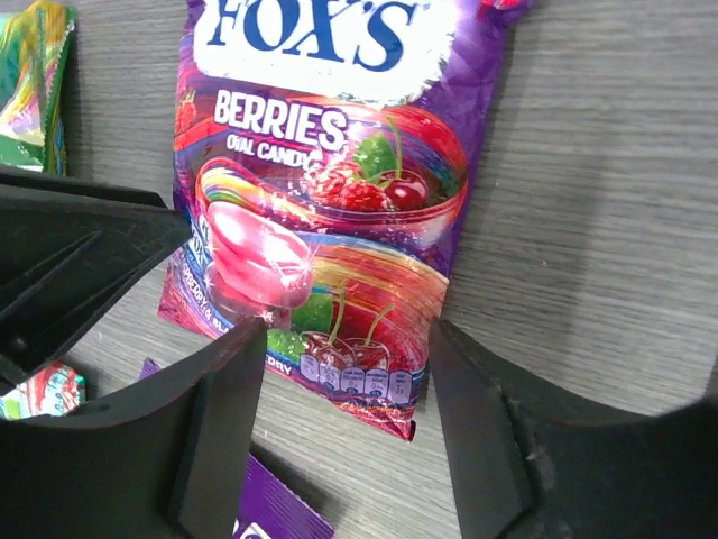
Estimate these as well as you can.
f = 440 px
The purple packet located at (330, 126) lies, in relation to the green packet located at (36, 34), on the right side of it in the image.
In image terms, the vertical direction the purple packet located at (330, 126) must move to reach the green packet located at (36, 34) is up.
the green packet located at (36, 34) is the destination; in depth from the camera, the purple packet located at (330, 126) goes farther
